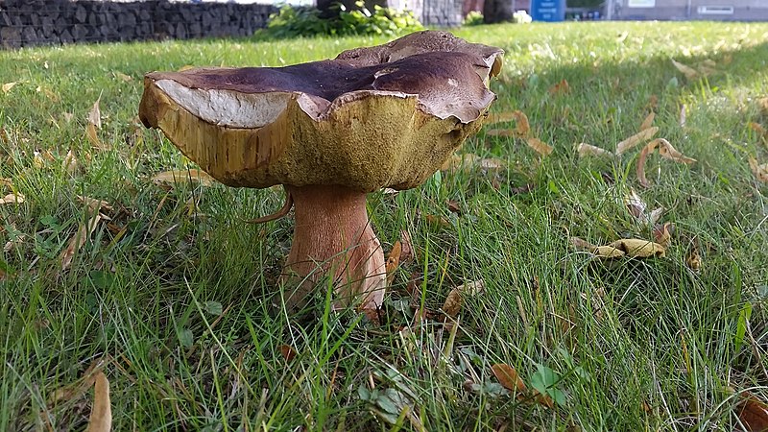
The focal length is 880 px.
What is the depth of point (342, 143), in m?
0.41
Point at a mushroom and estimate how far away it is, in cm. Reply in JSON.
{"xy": [329, 140], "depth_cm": 40.2}
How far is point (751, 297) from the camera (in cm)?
48.4
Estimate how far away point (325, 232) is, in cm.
48.8
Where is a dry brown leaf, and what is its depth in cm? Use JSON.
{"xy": [183, 177], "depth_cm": 62.6}
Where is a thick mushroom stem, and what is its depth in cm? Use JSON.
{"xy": [334, 247], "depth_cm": 49.0}
